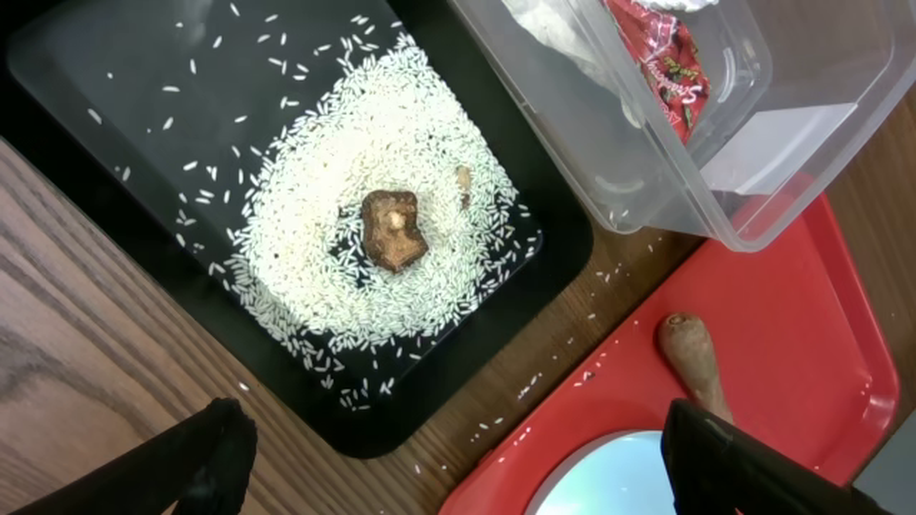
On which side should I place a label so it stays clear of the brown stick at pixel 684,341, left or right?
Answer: left
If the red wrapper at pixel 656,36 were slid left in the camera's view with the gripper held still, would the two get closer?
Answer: yes
